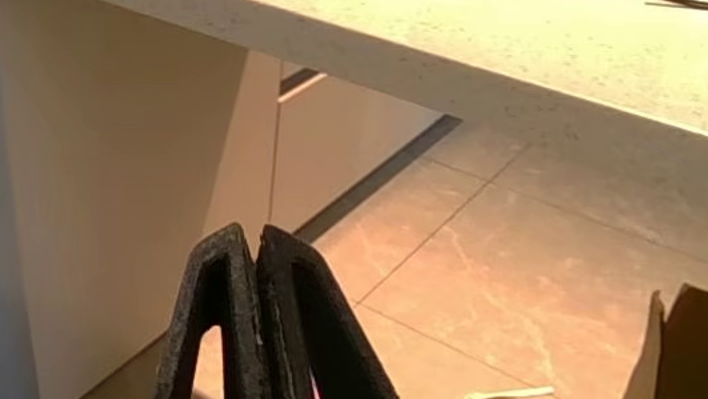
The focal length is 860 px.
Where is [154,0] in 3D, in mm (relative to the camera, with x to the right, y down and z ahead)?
(-164, -162, 703)

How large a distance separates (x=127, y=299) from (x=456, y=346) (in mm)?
611

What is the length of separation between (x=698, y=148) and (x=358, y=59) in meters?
0.22

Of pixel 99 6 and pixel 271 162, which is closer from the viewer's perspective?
pixel 99 6

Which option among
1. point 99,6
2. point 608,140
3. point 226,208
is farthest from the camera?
point 226,208

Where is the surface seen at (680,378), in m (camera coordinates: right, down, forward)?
(0.409, 0.232, 1.193)

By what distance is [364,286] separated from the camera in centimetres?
164.5

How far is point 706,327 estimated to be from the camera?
1.16 metres

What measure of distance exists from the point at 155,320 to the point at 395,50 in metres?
0.81

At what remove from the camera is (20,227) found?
98.0cm

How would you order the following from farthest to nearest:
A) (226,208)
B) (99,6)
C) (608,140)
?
1. (226,208)
2. (99,6)
3. (608,140)

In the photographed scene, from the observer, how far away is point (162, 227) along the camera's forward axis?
1.24 metres

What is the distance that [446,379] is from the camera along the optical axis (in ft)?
4.87

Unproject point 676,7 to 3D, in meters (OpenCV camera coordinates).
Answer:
(0.234, -0.141, 0.721)

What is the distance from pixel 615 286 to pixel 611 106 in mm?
1224

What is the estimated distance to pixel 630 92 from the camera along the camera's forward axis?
23.37 inches

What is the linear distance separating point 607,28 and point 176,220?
2.481 feet

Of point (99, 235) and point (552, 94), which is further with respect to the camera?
point (99, 235)

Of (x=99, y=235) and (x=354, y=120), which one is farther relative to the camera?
(x=354, y=120)

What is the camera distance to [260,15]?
26.06 inches

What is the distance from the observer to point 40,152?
963mm

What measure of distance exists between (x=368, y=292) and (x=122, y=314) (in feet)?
1.78

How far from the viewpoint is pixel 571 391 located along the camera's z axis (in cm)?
149.9
